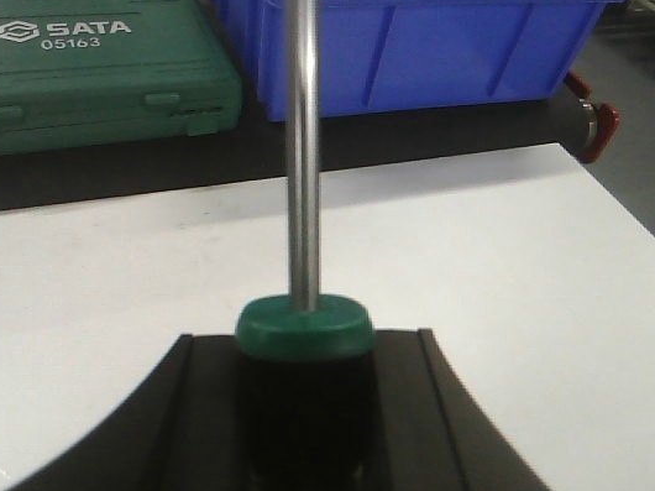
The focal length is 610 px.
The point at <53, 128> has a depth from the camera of 61.3 cm.
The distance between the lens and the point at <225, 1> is 78.4 cm.
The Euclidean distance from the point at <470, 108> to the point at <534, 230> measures 20.4 cm.
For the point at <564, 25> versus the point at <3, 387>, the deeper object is the point at <564, 25>.
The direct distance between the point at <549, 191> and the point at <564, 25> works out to 20.9 cm.
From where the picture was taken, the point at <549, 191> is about 80.1 cm away.
